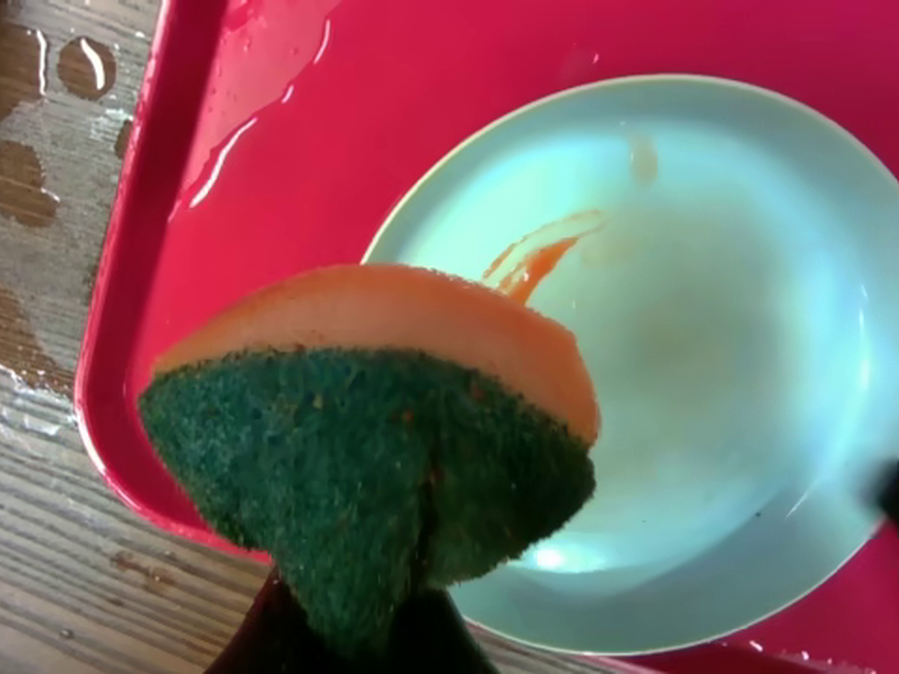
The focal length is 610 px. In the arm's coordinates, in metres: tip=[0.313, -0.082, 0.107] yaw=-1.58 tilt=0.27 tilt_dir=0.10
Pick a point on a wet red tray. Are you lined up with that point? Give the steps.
Wet red tray: pixel (343, 87)
Spot straight below the gripper: (353, 553)
Offset right in the image ≈ -0.008 m
Offset up in the image ≈ 0.093 m
Image right, in the arm's axes = (cos(yaw), sin(yaw)) = (cos(-1.58), sin(-1.58)) = (-0.009, -1.000)
Image up, in the arm's axes = (-sin(yaw), cos(yaw)) = (1.000, -0.009)
Move = offset right × image right + offset up × image up = -0.008 × (-0.009, -1.000) + 0.093 × (1.000, -0.009) = (0.093, 0.007) m
Goal = tip + move = (0.313, -0.082) + (0.093, 0.007) = (0.406, -0.075) m
Distance to move = √(0.093² + 0.007²) = 0.093 m
Lined up (within 0.02 m)? 0.093 ≥ 0.02, so no
